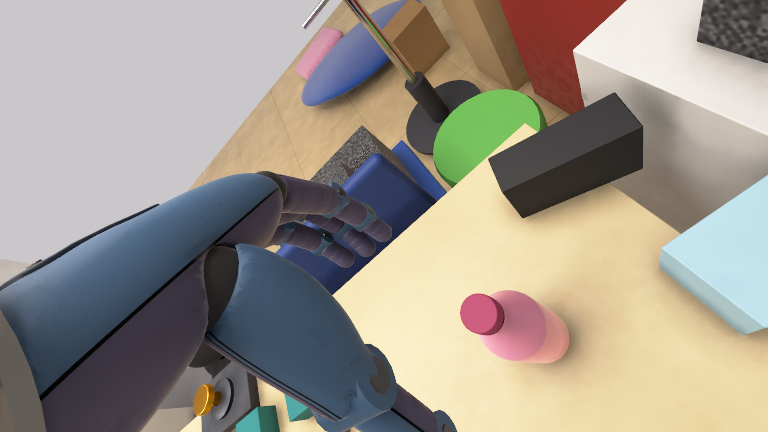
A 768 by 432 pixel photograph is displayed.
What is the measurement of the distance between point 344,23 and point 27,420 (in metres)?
3.30

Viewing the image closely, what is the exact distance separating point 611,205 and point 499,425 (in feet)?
1.06

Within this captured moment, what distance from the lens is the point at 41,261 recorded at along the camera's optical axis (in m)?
0.06

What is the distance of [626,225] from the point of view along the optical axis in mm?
405

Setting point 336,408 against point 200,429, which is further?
point 200,429

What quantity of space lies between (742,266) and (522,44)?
3.756 feet

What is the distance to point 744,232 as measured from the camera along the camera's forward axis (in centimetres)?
28.4

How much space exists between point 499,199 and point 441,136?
0.70 meters

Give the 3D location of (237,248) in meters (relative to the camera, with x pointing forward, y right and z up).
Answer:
(0.086, -0.039, -0.009)

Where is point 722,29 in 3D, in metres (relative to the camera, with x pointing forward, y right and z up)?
(0.326, 0.346, 0.191)

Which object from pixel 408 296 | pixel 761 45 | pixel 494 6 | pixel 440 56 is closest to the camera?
pixel 761 45

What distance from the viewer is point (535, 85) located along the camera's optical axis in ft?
4.47

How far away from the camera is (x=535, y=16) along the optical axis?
0.97 meters

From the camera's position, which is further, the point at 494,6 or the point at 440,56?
the point at 440,56

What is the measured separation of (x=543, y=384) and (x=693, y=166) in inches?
13.79

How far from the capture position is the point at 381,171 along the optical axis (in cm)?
55.6

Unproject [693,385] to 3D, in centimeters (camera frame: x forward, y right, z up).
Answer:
(32.3, 31.4, -17.2)

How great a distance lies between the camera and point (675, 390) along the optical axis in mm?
329

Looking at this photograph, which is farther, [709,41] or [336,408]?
[709,41]

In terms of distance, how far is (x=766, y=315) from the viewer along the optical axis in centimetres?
25.9

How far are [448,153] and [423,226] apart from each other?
1.966ft

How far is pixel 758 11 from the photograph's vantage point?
11.32 inches

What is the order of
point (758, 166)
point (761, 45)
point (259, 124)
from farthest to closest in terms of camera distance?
point (259, 124) > point (758, 166) > point (761, 45)
